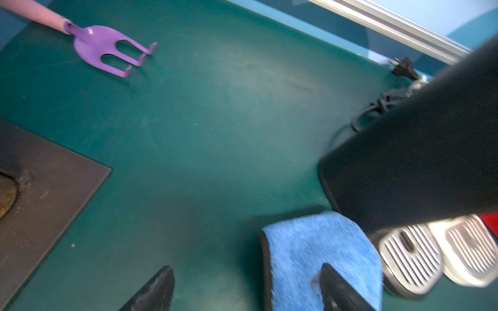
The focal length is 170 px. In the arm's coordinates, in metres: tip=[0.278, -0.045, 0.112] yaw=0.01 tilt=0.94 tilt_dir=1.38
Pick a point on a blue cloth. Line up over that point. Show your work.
Blue cloth: at (317, 251)
Where the gripper would land: (221, 252)
Error right in the image ≈ 0.086 m
Error up in the image ≈ 0.002 m
Image right, in the arm's axes = (cos(yaw), sin(yaw)) = (cos(0.01), sin(0.01)) = (1.000, 0.010)
Image up, in the arm's axes = (-sin(yaw), cos(yaw)) = (-0.010, 1.000)
Move = error right × image right + error up × image up = 0.086 × (1.000, 0.010) + 0.002 × (-0.010, 1.000) = (0.086, 0.003) m
New position = tip + move = (0.278, -0.045) + (0.086, 0.003) = (0.364, -0.042) m
Distance to move = √(0.086² + 0.003²) = 0.086 m
Lined up before moving (within 0.02 m)? 0.086 ≥ 0.02, so no
